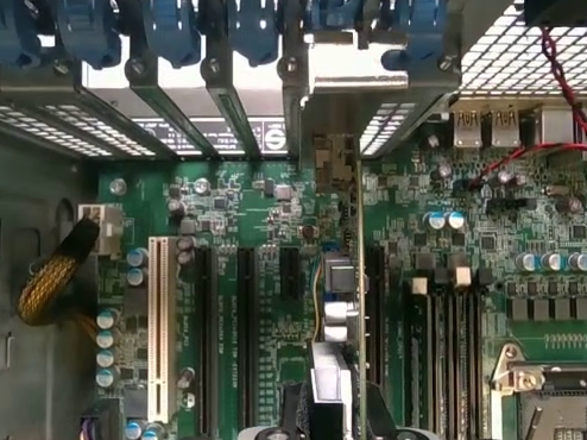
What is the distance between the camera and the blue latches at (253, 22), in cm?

11.0 cm

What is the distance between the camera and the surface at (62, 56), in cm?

12.3 cm

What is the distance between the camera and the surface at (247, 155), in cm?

22.7 cm

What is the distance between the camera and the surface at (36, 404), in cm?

19.0 cm

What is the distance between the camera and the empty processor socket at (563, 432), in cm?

22.4 cm

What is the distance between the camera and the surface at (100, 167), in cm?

23.4 cm

